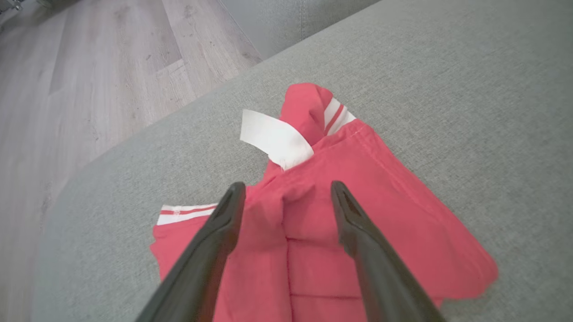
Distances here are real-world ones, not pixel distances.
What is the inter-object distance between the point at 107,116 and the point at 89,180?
826 mm

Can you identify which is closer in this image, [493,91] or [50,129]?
[493,91]

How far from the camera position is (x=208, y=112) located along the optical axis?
0.24 metres

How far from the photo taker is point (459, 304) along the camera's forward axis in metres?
0.12

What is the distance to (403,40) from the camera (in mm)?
215

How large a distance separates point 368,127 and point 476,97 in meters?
0.10

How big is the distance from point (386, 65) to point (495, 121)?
3.90 inches

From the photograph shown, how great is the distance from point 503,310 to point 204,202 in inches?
8.31

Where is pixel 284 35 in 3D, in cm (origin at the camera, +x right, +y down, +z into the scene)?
(-0.4, -27.1, 43.0)

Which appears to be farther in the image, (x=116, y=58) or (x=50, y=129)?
(x=116, y=58)

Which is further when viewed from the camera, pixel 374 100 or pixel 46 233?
pixel 46 233

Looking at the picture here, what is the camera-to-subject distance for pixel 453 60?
0.19m

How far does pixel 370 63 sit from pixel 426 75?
0.167 ft

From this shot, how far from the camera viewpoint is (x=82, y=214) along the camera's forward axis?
22.0 cm

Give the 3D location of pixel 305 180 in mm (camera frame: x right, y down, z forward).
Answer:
(11, 5, 126)

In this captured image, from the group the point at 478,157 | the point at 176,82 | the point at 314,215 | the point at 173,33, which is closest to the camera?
the point at 314,215

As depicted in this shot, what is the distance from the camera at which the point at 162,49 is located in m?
0.98

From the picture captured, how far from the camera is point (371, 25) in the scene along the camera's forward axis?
23.9 centimetres

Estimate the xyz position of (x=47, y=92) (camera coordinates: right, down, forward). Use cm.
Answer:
(-122.3, -40.5, 104.7)

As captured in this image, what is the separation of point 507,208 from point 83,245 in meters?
0.34

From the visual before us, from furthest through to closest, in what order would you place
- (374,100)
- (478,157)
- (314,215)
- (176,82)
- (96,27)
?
(96,27) → (176,82) → (374,100) → (478,157) → (314,215)

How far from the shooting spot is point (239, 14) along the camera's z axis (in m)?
0.60

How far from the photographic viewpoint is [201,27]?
99.8 cm
